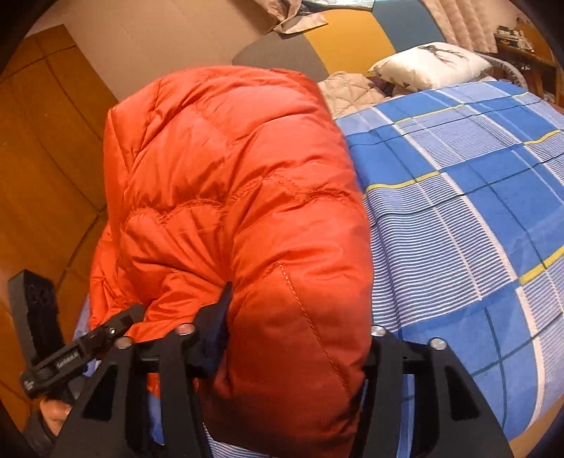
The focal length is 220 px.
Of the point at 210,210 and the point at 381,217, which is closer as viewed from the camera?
the point at 210,210

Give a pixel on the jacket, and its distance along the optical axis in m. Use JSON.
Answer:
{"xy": [229, 176], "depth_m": 0.114}

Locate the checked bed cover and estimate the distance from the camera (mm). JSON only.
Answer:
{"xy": [458, 211], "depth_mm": 158}

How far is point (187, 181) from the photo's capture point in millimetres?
122

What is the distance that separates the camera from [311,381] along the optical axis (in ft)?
0.207

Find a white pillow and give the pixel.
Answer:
(430, 63)

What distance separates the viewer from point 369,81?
696 mm

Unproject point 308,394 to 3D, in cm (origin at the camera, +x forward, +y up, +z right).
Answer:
(6.2, -5.5, 0.9)

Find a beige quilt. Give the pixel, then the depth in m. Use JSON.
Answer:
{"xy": [349, 92], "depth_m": 0.704}

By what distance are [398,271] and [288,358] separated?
134 mm

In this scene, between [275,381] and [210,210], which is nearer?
[275,381]

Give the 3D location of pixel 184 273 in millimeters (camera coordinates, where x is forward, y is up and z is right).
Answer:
(128, -23, -62)

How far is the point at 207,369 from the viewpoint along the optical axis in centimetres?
6.2

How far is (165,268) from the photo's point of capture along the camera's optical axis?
0.427 ft

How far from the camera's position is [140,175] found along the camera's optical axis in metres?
0.130

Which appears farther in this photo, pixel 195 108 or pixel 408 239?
pixel 408 239

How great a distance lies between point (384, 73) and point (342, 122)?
1.610ft

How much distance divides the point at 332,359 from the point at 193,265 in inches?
3.81

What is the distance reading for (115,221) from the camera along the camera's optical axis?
14.6cm

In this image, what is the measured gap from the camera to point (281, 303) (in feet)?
0.230

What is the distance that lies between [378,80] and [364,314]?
1.007m
